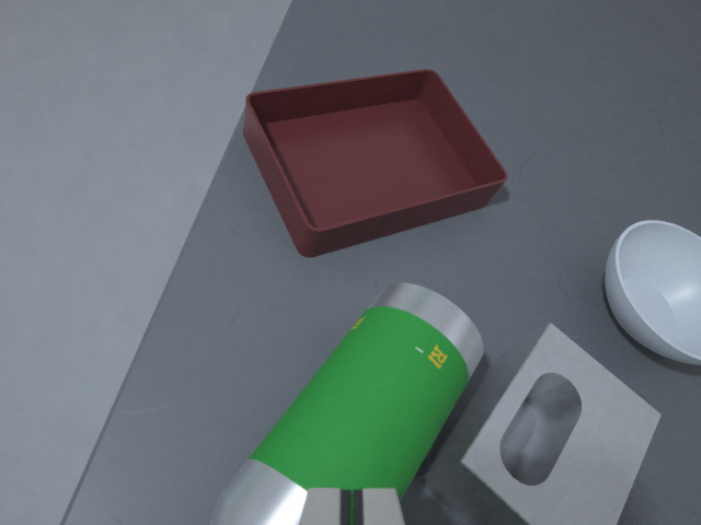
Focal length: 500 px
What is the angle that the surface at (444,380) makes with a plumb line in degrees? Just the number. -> 58
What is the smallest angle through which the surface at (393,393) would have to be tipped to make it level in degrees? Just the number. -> 1
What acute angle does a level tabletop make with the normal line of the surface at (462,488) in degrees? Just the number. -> 0
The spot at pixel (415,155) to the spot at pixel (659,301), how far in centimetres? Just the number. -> 17.4
